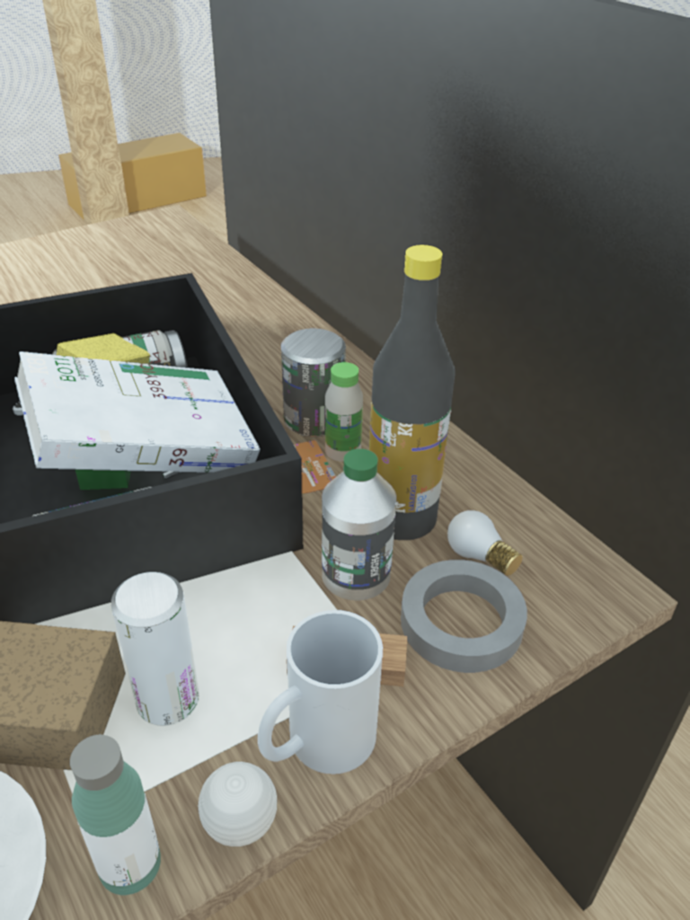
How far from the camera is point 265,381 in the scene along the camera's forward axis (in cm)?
106.9

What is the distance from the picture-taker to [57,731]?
608 mm

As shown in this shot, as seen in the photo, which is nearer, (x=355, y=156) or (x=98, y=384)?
(x=98, y=384)

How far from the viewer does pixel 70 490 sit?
89.4cm

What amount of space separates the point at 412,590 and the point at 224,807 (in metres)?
0.271

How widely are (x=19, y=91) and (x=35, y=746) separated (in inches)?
146.42

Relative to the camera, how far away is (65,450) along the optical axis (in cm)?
69.5

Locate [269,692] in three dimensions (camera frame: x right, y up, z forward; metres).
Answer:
(-0.065, -0.199, 0.702)

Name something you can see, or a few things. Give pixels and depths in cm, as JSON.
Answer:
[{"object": "can", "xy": [308, 377], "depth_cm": 92.1}, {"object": "bottle", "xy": [358, 529], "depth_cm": 72.5}]

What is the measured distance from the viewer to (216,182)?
3.777m

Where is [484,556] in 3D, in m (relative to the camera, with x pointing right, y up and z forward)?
(0.136, -0.094, 0.800)

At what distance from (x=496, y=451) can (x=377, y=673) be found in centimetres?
57.8

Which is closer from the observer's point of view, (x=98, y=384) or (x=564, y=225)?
(x=98, y=384)

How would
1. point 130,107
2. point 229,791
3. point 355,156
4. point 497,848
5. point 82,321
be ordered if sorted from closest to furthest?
point 229,791
point 82,321
point 355,156
point 497,848
point 130,107

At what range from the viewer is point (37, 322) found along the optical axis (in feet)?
3.254

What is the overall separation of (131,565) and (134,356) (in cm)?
24.8

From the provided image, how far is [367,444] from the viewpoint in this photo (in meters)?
0.971

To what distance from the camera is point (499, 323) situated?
1022 mm
